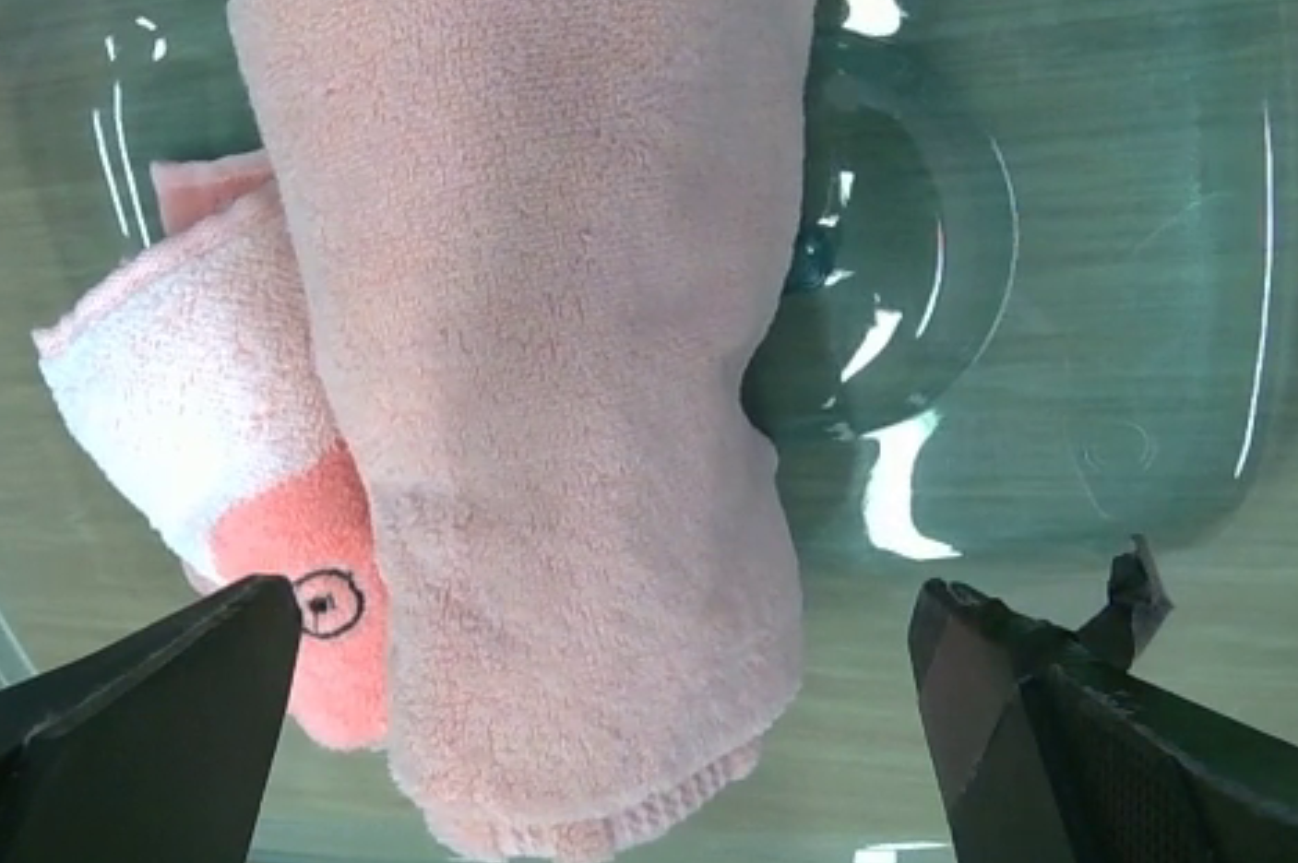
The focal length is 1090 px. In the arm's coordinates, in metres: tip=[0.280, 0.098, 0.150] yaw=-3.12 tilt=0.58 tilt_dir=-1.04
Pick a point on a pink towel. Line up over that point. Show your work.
Pink towel: pixel (524, 42)
Where the gripper would land: (687, 474)
Error right in the picture ≈ -0.029 m
Error up in the picture ≈ 0.072 m
Picture right, in the arm's axes = (cos(yaw), sin(yaw)) = (cos(-3.12), sin(-3.12)) = (-1.000, -0.022)
Picture up, in the arm's axes = (-sin(yaw), cos(yaw)) = (0.022, -1.000)
Move = error right × picture right + error up × picture up = -0.029 × (-1.000, -0.022) + 0.072 × (0.022, -1.000) = (0.031, -0.071) m
Goal = tip + move = (0.280, 0.098) + (0.031, -0.071) = (0.311, 0.027) m
Length of the move = √(0.031² + (-0.071)²) = 0.077 m
Lined up already (within 0.02 m)? 0.077 ≥ 0.02, so no
